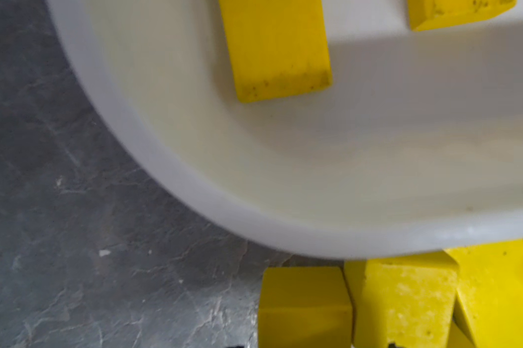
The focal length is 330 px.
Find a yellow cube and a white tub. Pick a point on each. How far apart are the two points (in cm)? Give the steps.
Yellow cube: pixel (303, 333), depth: about 10.1 cm
White tub: pixel (192, 185), depth: about 5.6 cm
Gap across the image: about 4.7 cm
Depth gap = 10.1 - 5.6 = 4.5 cm
Distance = sqrt(gap across the image^2 + depth gap^2) = sqrt(4.7^2 + 4.5^2) = 6.5 cm
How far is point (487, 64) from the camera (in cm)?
11.7
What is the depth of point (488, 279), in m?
0.119
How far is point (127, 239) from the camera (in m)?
0.121
